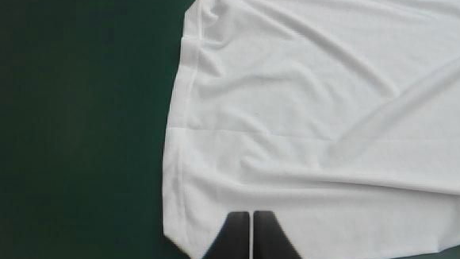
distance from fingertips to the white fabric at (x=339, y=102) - 337 millimeters
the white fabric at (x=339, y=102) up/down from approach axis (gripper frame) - 49 millimeters down
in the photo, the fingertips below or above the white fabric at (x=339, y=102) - below
